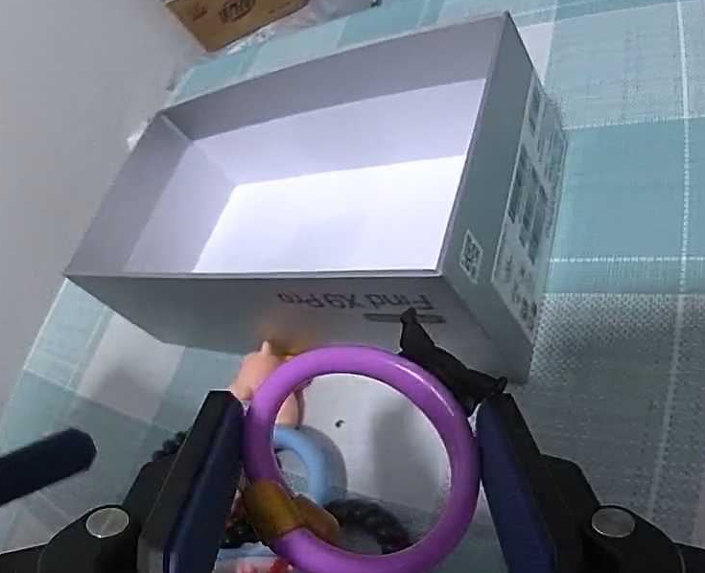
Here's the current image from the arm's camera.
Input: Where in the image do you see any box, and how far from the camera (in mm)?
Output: x=347, y=173, 260 mm
